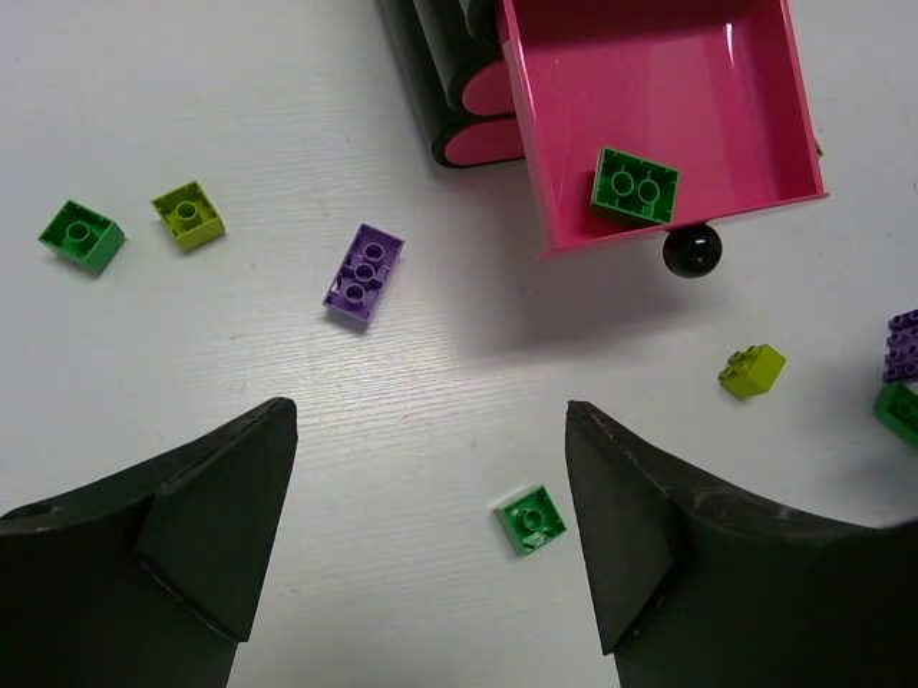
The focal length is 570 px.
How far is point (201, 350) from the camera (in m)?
0.36
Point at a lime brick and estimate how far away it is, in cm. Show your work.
Location: (750, 373)
Opposite edges: (734, 396), (768, 346)
Apparent size = sqrt((768 - 734)^2 + (396 - 346)^2) = 60 px
True size ≈ 4.3 cm
Depth = focal length * true size / apparent size = 570 * 4.3 / 60 = 40.9 cm
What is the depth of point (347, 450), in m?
0.36
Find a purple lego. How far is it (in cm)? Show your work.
Location: (365, 271)
Opposite edges: (346, 313), (381, 231)
Apparent size = sqrt((381 - 346)^2 + (313 - 231)^2) = 89 px
True size ≈ 6.1 cm
Depth = focal length * true size / apparent size = 570 * 6.1 / 89 = 39.1 cm
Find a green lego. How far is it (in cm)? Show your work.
Location: (83, 237)
Opposite edges: (67, 260), (98, 214)
Apparent size = sqrt((98 - 67)^2 + (260 - 214)^2) = 55 px
True size ≈ 3.5 cm
Depth = focal length * true size / apparent size = 570 * 3.5 / 55 = 36.3 cm
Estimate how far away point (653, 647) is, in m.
0.09
